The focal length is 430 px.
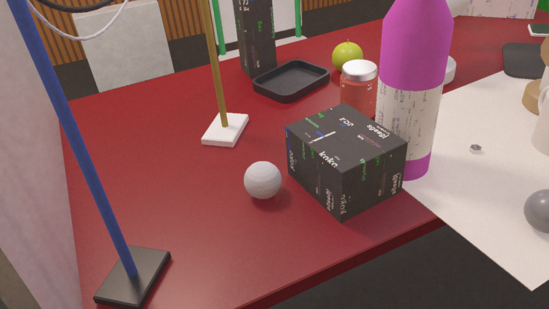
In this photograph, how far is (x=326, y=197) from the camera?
0.604m

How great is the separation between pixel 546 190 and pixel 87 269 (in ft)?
1.972

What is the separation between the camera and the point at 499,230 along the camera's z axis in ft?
1.855

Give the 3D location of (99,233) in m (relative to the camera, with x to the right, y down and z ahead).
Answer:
(-0.252, 0.114, 0.617)

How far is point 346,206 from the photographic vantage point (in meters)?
0.584

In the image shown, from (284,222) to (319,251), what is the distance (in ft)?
0.236

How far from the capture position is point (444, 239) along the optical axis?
158.5 cm

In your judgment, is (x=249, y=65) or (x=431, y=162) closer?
(x=431, y=162)

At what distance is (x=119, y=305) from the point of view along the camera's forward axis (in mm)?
507

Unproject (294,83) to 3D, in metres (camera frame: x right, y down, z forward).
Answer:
(0.043, -0.156, 0.937)

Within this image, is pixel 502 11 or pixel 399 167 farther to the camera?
pixel 502 11

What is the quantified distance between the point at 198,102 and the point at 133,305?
49.8 centimetres

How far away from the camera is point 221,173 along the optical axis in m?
0.707

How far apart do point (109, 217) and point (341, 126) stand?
33.8cm

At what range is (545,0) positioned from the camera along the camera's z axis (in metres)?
2.418

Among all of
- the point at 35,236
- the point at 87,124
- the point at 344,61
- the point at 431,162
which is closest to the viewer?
the point at 35,236

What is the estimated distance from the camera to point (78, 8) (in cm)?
39.9
